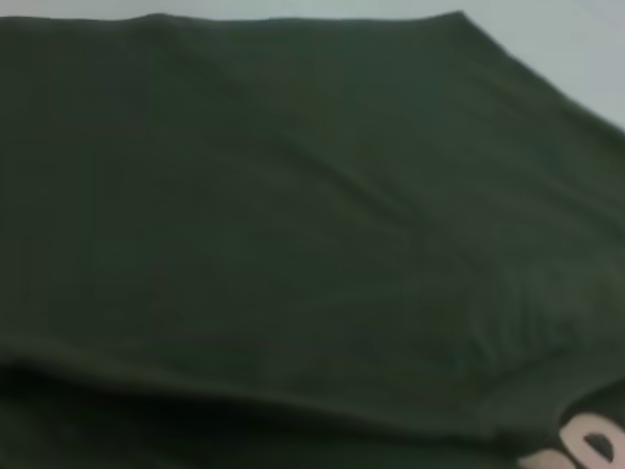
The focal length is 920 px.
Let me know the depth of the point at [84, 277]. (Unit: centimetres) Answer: 34.3 centimetres
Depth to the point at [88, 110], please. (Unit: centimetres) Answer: 44.1 centimetres
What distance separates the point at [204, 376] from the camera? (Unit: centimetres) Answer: 32.1 centimetres
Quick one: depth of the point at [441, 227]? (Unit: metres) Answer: 0.458 metres
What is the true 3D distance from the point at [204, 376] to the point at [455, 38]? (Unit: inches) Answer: 17.1 inches
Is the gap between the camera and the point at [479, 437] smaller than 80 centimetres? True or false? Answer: true
